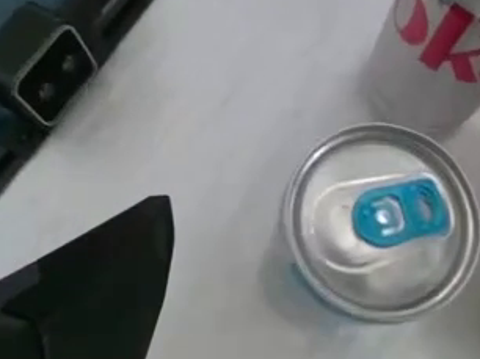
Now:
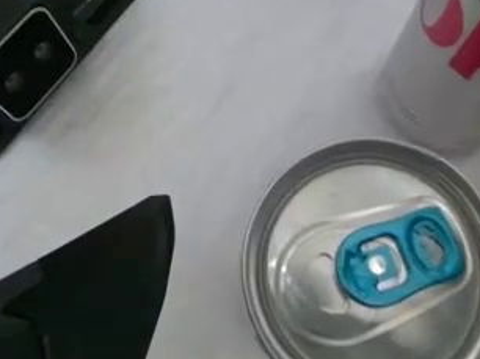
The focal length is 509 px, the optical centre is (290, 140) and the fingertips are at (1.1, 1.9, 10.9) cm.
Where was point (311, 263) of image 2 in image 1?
[334, 212]
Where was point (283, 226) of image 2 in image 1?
[313, 186]
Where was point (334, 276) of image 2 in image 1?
[351, 223]
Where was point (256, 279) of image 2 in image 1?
[294, 228]
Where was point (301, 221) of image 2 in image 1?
[327, 183]
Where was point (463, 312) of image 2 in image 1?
[446, 254]
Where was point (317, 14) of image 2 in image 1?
[306, 19]
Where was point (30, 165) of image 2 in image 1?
[59, 164]
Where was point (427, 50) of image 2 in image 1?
[401, 48]
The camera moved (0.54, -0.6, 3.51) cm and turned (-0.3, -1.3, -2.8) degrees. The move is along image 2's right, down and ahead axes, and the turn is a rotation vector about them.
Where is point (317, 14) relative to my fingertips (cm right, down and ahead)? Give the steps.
Same point in image 1: (306, 19)
Lens distortion: small
With the camera's turn undone = (306, 19) rotated by (0.3, 1.3, 2.8) degrees = (324, 17)
Parallax in x = 324 - 317 = 7 px, too small to triangulate
Depth ≈ 27.6 cm
Right of the camera = (x - centre x) * depth / focal length = (317 - 290) * 27.6 / 509 = 1.5 cm
Down from the camera = (y - centre y) * depth / focal length = (14 - 140) * 27.6 / 509 = -6.8 cm
Offset = (right, down, depth) - fingertips = (1.5, -6.8, 27.6) - (1.1, 1.9, 10.9) = (0.4, -8.7, 16.7) cm
If I closed now, would that point be between the fingertips? no
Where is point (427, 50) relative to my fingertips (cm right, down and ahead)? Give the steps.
Same point in image 1: (401, 48)
Lens distortion: small
With the camera's turn undone = (401, 48) rotated by (0.3, 1.3, 2.8) degrees = (418, 51)
Parallax in x = 418 - 427 = -9 px, too small to triangulate
Depth ≈ 19.2 cm
Right of the camera = (x - centre x) * depth / focal length = (427 - 290) * 19.2 / 509 = 5.2 cm
Down from the camera = (y - centre y) * depth / focal length = (50 - 140) * 19.2 / 509 = -3.4 cm
Offset = (right, down, depth) - fingertips = (5.2, -3.4, 19.2) - (1.1, 1.9, 10.9) = (4.1, -5.3, 8.3) cm
If I closed now, would that point be between the fingertips? no
